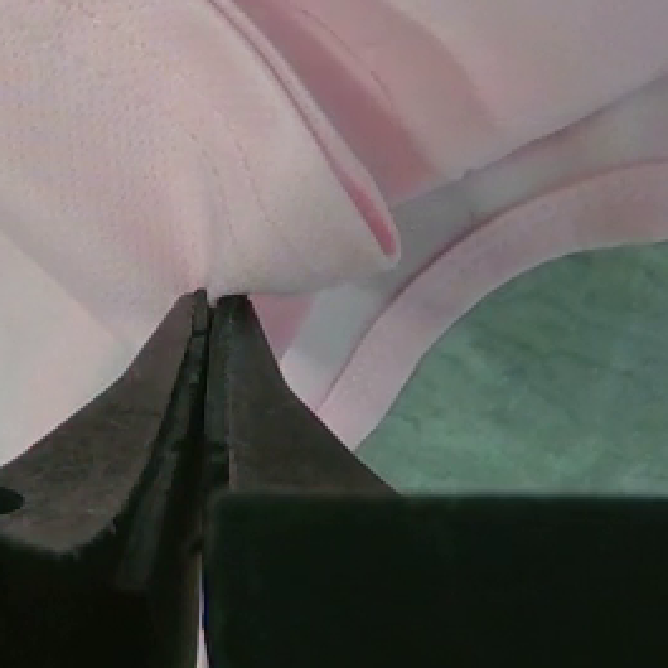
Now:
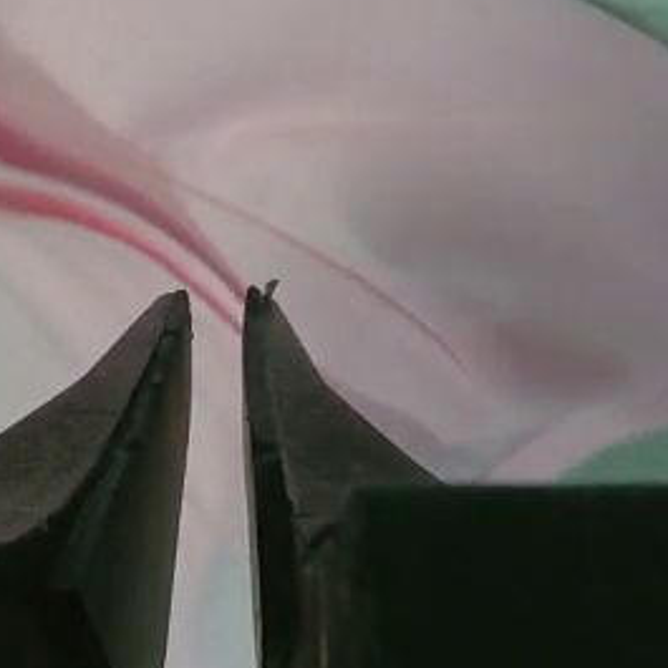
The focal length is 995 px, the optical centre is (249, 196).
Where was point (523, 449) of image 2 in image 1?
[403, 289]
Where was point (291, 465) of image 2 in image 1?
on the gripper
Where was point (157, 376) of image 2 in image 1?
on the gripper
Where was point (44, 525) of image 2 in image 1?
on the gripper
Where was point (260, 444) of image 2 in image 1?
on the gripper
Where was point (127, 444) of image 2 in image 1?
on the gripper
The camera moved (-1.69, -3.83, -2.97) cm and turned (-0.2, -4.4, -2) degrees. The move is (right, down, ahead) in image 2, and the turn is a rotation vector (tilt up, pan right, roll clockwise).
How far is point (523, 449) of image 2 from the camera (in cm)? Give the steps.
Match in image 1: (403, 289)
Lens distortion: small
Corrected for the turn = (403, 289) rotated by (0.2, 4.4, 2) degrees = (479, 294)
Parallax in y = 294 - 449 = -155 px
Pixels from centre = 294 - 196 = 98 px
Depth = (focal length · move down - pixels from centre · move ahead) / parallax = (995 · (-3.83) - 98 · (-2.97)) / (-155) = (-3810.85 - (-291.06)) / (-155) = -3519.79 / (-155) = 22.7 cm
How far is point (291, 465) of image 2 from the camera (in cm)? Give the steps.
Match in image 1: it moves with the camera, so can't triangulate
Estimated depth ≈ 8.4 cm
